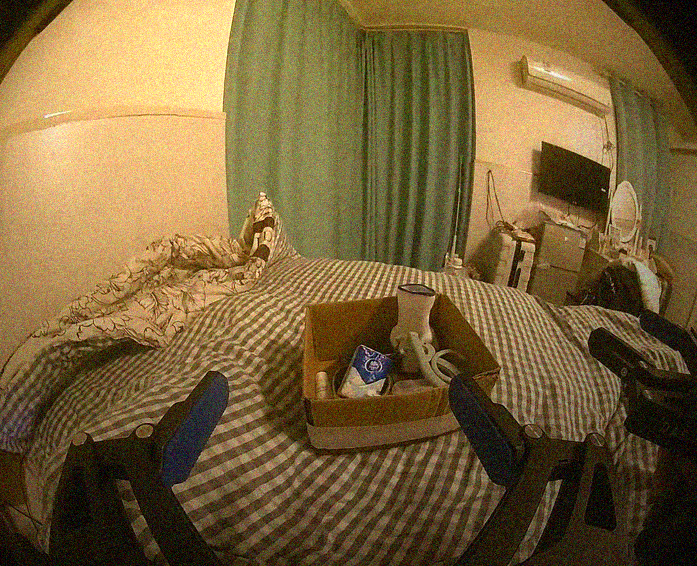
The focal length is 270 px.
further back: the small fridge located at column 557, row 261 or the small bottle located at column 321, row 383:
the small fridge
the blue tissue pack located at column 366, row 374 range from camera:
13.3 inches
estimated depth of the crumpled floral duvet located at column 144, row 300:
18.6 inches
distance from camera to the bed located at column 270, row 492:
8.2 inches
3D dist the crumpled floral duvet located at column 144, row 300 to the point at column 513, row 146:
96.6 inches
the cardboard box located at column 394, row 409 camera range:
9.6 inches
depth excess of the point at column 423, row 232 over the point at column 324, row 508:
76.8 inches
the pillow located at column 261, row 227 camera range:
25.3 inches
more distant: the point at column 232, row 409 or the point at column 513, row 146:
the point at column 513, row 146
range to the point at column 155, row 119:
18.1 inches
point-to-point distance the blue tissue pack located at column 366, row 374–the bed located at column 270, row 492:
7.5 inches
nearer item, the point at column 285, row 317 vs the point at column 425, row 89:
the point at column 285, row 317
